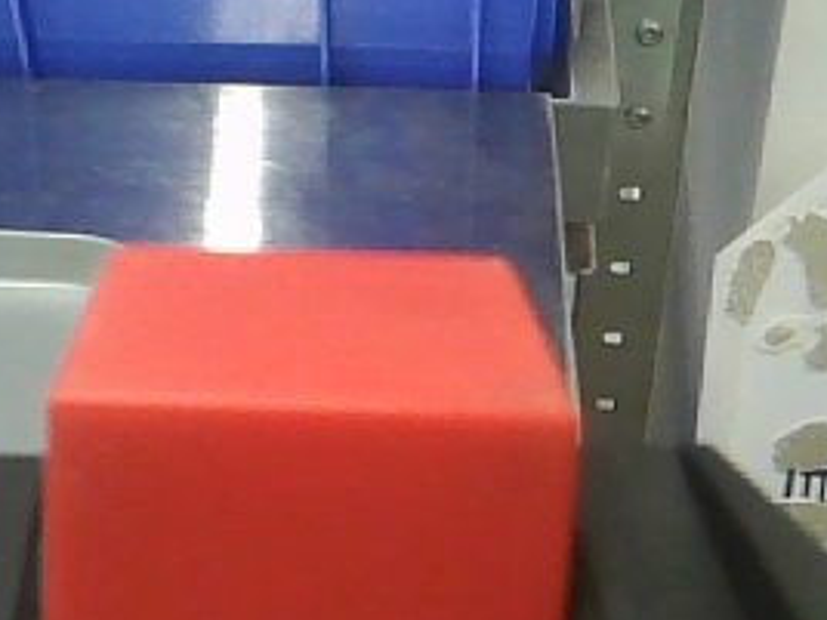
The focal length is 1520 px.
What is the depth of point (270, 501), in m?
0.091
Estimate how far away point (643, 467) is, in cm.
10.8
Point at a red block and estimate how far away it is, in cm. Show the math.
Location: (313, 476)
Edges: (45, 548), (566, 569)
Size in pixels = sqrt((566 - 45)^2 + (569 - 548)^2) = 521 px
Physical size ≈ 3.2 cm
Distance from the camera = focal length * physical size / size in pixels = 1520 * 3.2 / 521 = 9.3 cm
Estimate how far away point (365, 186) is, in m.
0.595
